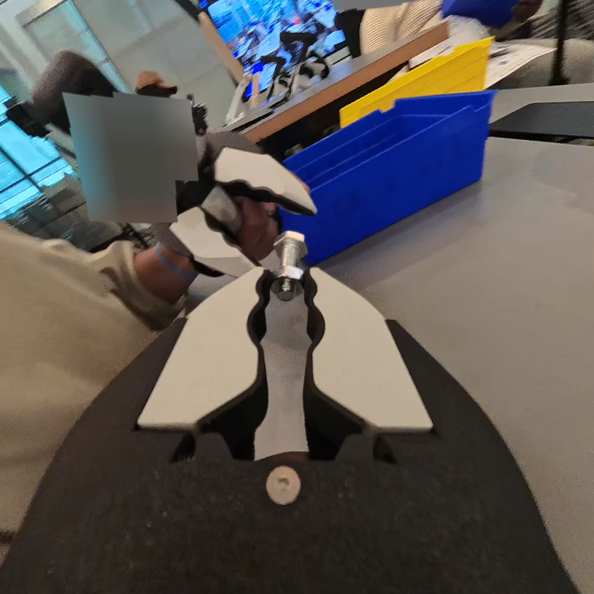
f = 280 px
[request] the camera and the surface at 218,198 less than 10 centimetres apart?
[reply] Nope.
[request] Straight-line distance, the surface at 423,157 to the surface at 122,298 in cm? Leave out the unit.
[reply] 43.7
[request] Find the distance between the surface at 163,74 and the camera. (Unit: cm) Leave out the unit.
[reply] 366.4
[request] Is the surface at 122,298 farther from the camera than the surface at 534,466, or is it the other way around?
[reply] surface at 122,298
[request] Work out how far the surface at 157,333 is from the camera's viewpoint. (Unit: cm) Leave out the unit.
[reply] 40.8
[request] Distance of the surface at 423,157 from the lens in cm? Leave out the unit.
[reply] 34.1
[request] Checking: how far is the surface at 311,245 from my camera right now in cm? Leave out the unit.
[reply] 37.4
